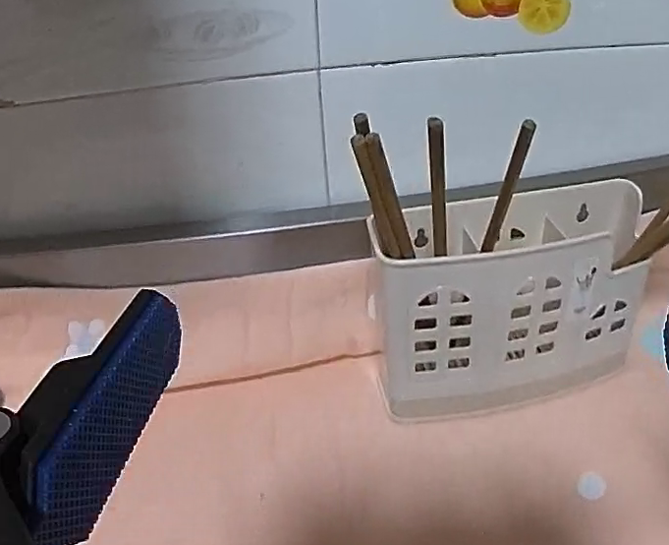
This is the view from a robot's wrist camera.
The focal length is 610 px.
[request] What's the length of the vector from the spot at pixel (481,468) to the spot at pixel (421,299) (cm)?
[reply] 12.6 centimeters
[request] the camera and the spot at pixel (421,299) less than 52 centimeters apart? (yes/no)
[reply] Yes
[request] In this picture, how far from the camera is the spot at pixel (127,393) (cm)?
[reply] 10.0 centimeters
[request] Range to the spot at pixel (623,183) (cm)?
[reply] 40.2 centimeters
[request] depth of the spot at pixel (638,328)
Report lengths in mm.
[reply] 474 millimeters
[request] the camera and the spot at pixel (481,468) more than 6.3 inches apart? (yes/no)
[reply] Yes
